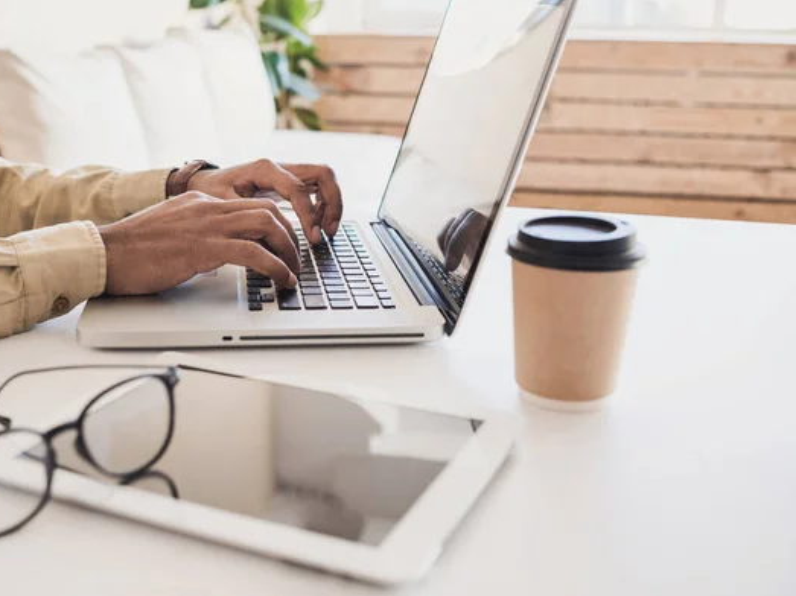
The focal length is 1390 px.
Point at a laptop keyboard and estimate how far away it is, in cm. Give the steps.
Position in the image: (326, 278)
Edge pixels: (248, 291), (376, 271)
Apparent size = √((376 - 248)² + (291 - 271)²) = 130 px
Actual size ≈ 7.7 cm
Distance = focal length × actual size / apparent size = 1390 × 7.7 / 130 = 82.3 cm
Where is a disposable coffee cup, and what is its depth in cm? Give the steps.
Position in the image: (571, 306)
Edge pixels: (562, 408), (580, 215)
Apparent size = √((580 - 562)² + (408 - 215)²) = 194 px
Actual size ≈ 9.1 cm
Distance = focal length × actual size / apparent size = 1390 × 9.1 / 194 = 65.2 cm
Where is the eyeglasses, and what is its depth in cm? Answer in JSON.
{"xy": [38, 447], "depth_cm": 59.0}
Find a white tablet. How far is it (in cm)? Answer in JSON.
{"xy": [280, 470], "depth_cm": 57.9}
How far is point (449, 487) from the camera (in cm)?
56.6
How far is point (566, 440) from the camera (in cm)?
63.1
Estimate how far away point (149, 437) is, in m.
0.602
